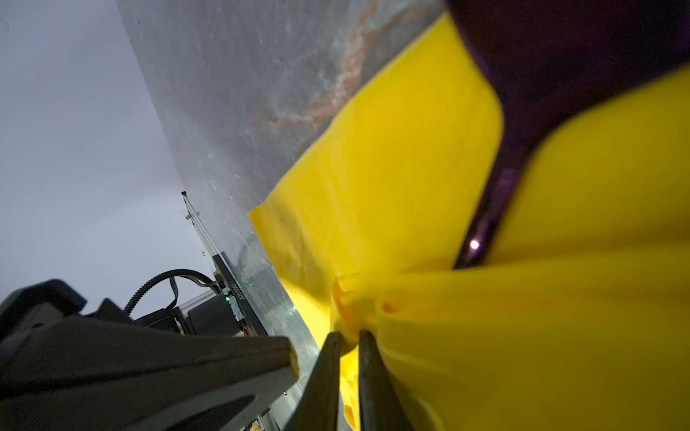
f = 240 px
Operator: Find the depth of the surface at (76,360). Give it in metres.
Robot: Somewhere near 0.073 m.
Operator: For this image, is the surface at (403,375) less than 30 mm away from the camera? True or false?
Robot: False.
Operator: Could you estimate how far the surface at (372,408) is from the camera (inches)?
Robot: It's 2.2 in away.
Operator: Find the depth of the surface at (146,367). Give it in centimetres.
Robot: It's roughly 7.5 cm from the lens.
